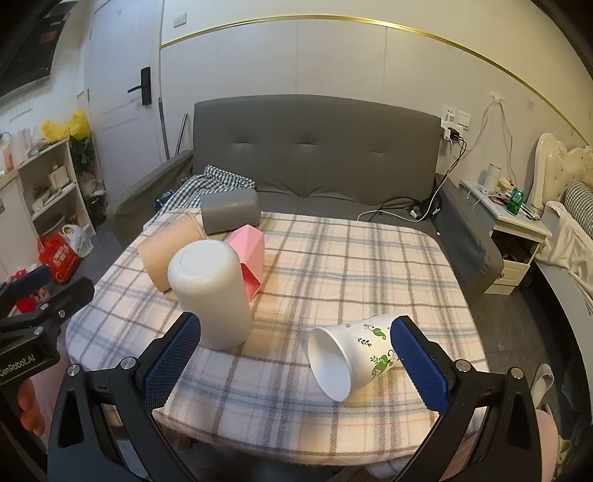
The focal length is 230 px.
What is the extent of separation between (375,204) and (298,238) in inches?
27.23

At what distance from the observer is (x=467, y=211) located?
0.66 metres

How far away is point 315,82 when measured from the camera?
2.713 feet

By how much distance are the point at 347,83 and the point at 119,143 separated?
154.3cm

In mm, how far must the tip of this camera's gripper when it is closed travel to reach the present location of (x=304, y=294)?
163

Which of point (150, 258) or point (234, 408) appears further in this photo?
point (150, 258)

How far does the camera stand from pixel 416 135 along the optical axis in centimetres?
77.6

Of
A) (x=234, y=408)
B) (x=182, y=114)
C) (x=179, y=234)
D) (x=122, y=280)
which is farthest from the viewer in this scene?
(x=182, y=114)

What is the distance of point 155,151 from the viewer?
3.805 feet

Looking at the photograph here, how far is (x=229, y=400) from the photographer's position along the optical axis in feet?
0.57

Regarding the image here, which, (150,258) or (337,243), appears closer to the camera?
(150,258)

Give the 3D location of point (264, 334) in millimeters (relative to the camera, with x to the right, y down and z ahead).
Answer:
(-36, 96, 240)

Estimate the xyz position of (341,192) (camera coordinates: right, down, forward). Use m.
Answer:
(0.195, -0.245, 0.965)

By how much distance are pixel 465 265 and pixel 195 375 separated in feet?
2.52

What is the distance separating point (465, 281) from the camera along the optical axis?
0.57 m

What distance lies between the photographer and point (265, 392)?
0.610 feet

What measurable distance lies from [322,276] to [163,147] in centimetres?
135.8

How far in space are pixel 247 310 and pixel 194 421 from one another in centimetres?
12.8

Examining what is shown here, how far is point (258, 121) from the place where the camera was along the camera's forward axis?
0.88 meters

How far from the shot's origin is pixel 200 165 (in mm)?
1022

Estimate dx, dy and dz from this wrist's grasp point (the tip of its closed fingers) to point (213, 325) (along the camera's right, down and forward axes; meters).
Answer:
(-0.077, 0.034, 0.062)

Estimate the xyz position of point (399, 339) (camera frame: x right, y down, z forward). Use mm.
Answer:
(49, 43, 95)

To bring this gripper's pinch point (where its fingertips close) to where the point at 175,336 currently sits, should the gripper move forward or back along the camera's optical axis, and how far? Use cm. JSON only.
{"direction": "back", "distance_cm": 4.7}

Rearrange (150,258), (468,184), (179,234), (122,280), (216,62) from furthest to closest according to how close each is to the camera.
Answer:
(468,184), (216,62), (122,280), (179,234), (150,258)

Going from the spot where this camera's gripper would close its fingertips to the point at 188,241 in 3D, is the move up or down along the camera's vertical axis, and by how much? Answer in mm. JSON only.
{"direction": "up", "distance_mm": 46}

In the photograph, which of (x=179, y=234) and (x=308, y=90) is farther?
(x=308, y=90)

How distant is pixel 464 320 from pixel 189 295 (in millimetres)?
336
